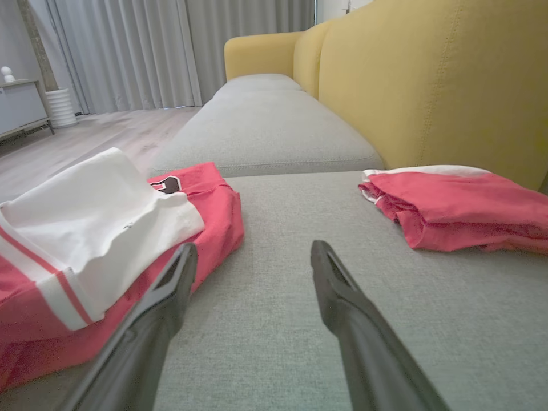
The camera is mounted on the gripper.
(1) Which is closer to the camera if you compare the spot at (x=370, y=287) and the spot at (x=437, y=138)? Tell me briefly.
Solution: The spot at (x=370, y=287) is nearer the lens.
(2) I want the depth gap: how far behind the spot at (x=441, y=383) is the yellow backrest at pixel (x=455, y=73)? Tell me briefly.
Solution: Depth difference is 35.7 cm.
(3) the spot at (x=417, y=112) further than 100 cm from cam
Solution: No
(4) Which is closer to where the photo was taken from, the spot at (x=426, y=331) or the spot at (x=530, y=210)? Tell me briefly.
Solution: The spot at (x=426, y=331), by the look of it.
